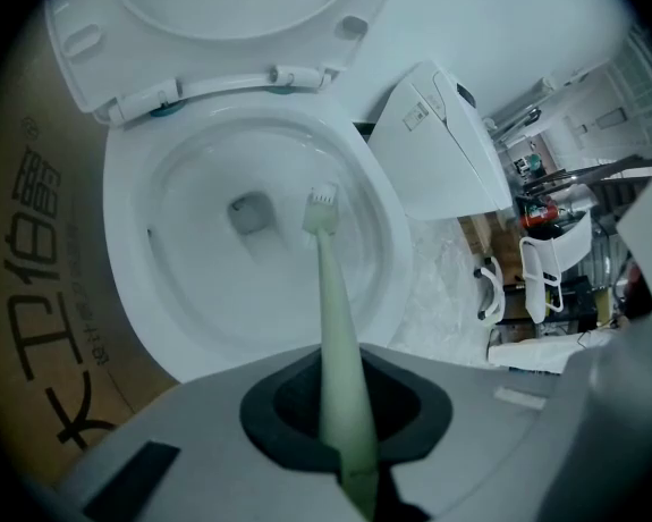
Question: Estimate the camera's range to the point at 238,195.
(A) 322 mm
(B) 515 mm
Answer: (A)

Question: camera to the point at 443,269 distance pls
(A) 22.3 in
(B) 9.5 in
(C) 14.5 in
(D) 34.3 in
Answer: (D)

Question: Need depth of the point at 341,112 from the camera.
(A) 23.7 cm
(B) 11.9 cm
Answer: (A)

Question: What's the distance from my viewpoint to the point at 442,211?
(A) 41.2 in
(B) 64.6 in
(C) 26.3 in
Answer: (C)

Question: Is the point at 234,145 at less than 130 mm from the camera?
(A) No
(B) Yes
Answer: (A)

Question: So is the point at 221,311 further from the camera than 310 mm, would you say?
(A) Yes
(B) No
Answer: (B)

